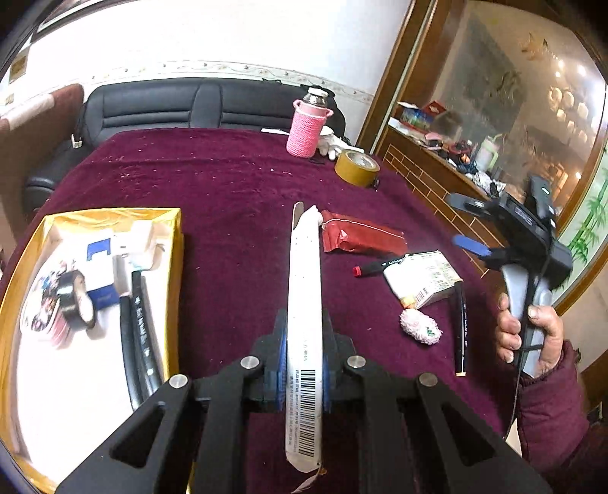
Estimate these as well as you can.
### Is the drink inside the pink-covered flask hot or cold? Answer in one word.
Unknown

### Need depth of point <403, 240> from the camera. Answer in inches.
From the lens, point <403, 240> is about 15.2 inches away.

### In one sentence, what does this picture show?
A black gripper holds a long white package over a cloth-covered table with various small items, while a person's hand holds another device at the right.

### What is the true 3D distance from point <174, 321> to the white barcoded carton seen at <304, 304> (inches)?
Measured point to point, point <174, 321> and the white barcoded carton seen at <304, 304> are 5.6 inches apart.

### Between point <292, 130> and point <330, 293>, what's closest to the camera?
Checking point <292, 130> against point <330, 293>, the one with less depth is point <330, 293>.

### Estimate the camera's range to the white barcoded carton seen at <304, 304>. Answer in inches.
The camera sees the white barcoded carton seen at <304, 304> at a depth of 4.0 inches.

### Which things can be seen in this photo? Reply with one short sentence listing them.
There is a tray, a flask, rolls of tape, markers, a red pouch, a long white package, a black sofa and a hand holding a device.

